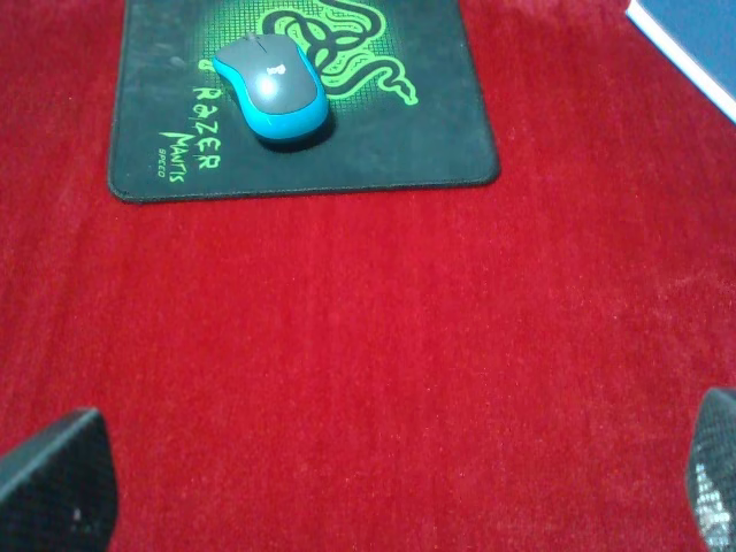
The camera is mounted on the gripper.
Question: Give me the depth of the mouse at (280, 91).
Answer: It's 43.0 cm away.

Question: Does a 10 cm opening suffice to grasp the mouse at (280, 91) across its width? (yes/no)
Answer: Yes.

